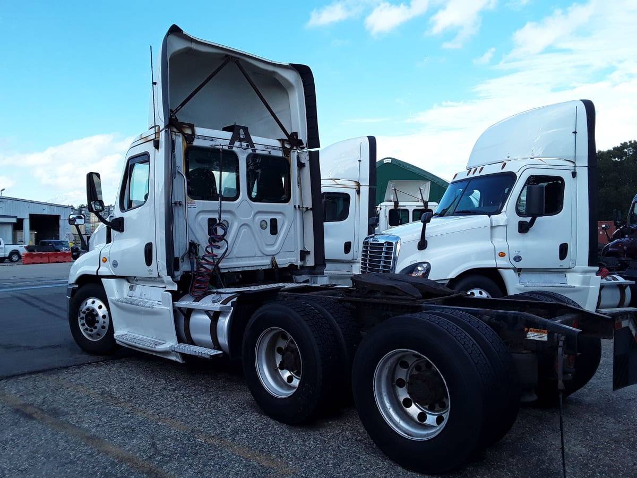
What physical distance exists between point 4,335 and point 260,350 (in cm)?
571

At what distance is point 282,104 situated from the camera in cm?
685

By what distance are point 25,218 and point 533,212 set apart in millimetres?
56773

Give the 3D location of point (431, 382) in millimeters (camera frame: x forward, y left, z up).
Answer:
(3375, -751, -951)

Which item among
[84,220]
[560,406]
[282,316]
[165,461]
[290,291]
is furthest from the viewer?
[84,220]

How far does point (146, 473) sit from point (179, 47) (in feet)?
14.2

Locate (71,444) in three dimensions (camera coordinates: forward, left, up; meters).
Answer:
(3.90, 1.89, -1.58)

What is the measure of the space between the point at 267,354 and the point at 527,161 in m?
5.09

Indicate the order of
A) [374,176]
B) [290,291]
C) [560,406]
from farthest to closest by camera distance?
[374,176] → [290,291] → [560,406]

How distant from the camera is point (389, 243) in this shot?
7.43 meters

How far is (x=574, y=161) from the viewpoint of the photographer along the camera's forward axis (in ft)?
24.6

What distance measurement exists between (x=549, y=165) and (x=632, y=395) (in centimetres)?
357

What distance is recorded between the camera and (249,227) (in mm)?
6203

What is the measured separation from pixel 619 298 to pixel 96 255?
794cm

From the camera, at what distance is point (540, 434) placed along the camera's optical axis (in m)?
4.00

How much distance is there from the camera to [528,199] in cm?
671

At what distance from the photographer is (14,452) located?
379 centimetres

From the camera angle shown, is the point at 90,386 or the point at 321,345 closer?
the point at 321,345

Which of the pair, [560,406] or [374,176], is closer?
[560,406]

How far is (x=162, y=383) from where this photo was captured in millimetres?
5516

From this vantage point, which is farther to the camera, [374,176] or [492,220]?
[374,176]

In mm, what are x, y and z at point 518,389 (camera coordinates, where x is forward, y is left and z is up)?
(3250, -1279, -957)

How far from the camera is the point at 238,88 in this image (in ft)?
22.2
